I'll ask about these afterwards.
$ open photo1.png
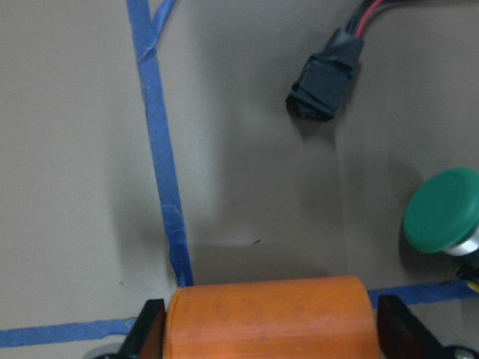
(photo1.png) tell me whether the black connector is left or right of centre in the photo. right
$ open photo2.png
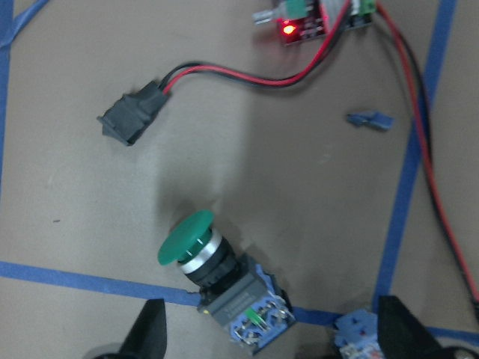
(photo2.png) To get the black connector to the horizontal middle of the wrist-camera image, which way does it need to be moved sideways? right
